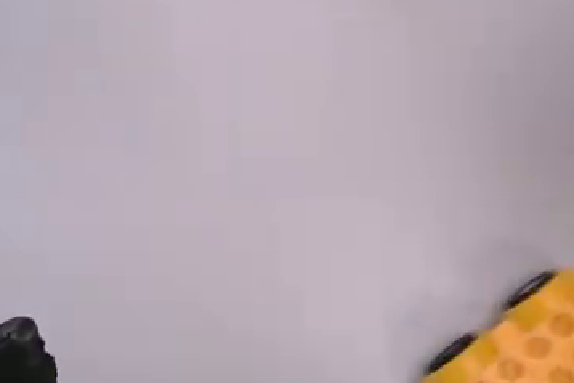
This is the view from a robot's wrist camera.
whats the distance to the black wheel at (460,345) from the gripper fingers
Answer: Approx. 203 millimetres.
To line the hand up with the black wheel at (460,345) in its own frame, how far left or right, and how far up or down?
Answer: 52 millimetres to the right, 139 millimetres down.
